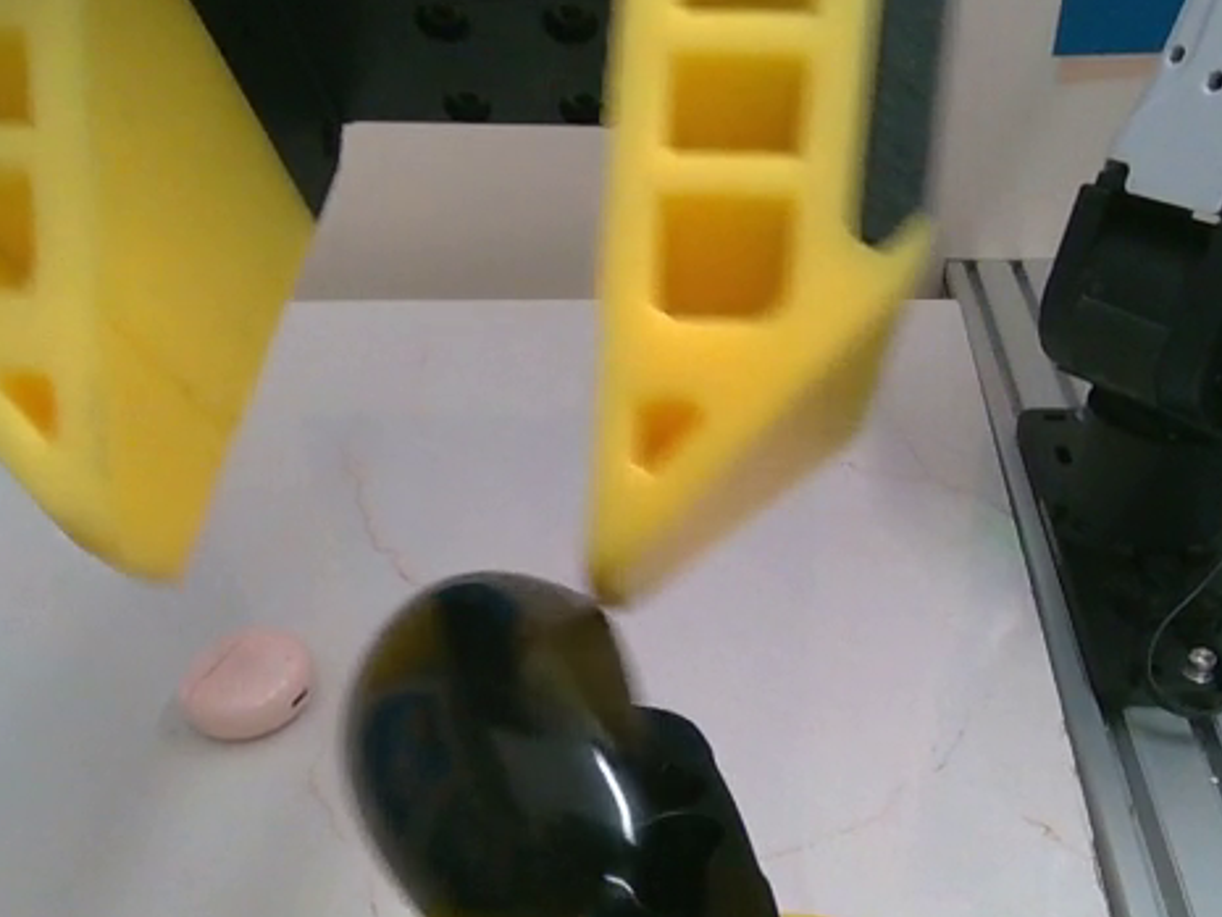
Q: Could you tell me the width of the charging case located at (248, 681)?
A: about 47 mm
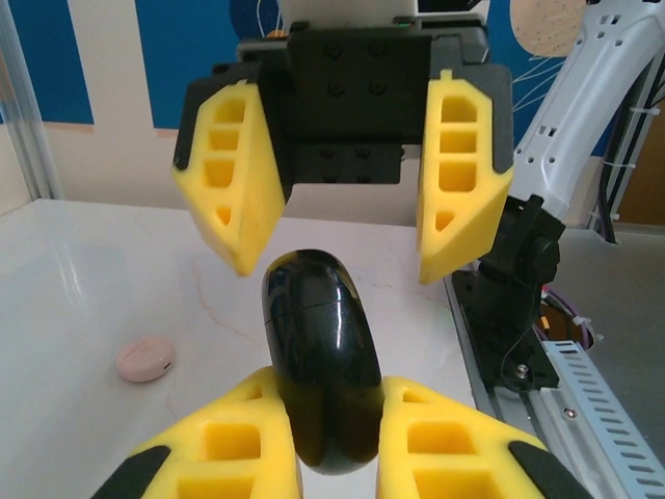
Q: Could you tell me the width of the black disc located at (317, 353)?
A: about 19 mm
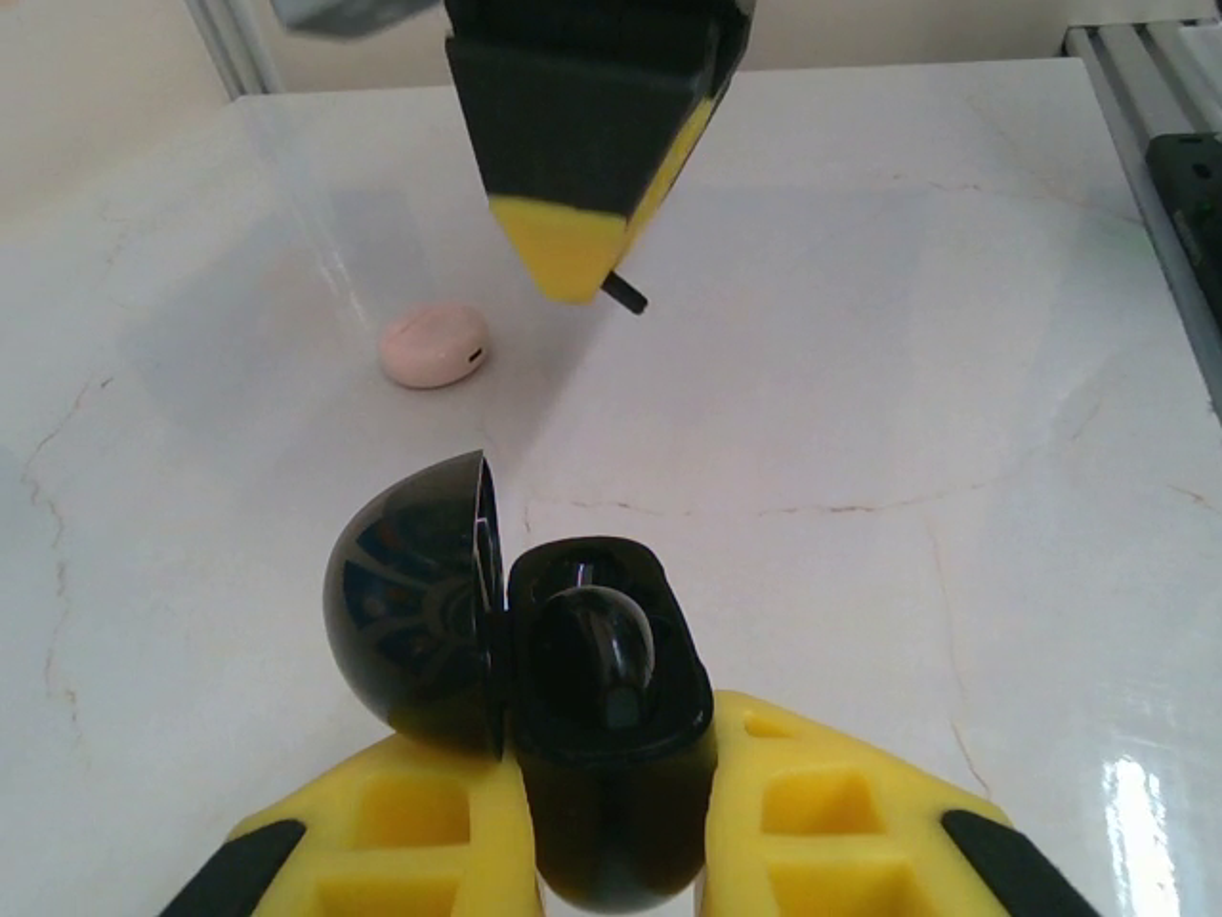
Q: Could you tell me the width of the small pale pink puck located at (434, 346)?
A: about 48 mm
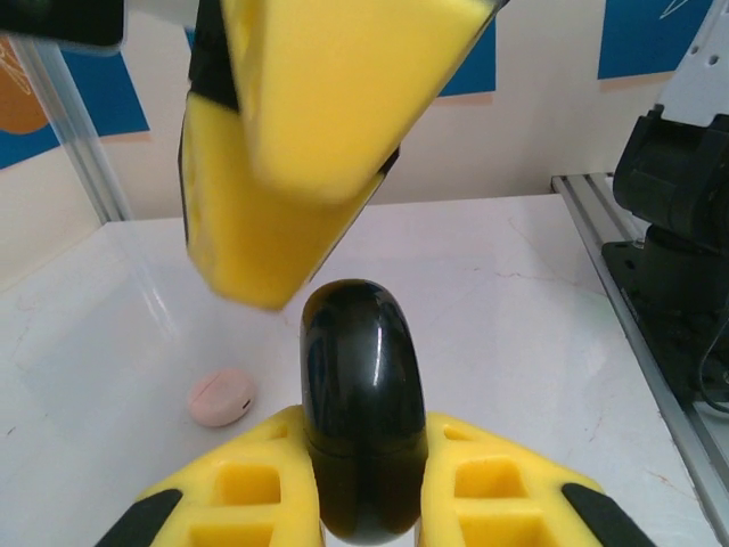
Q: Could you tell me the width of the pale pink charging case located at (222, 398)?
A: about 50 mm
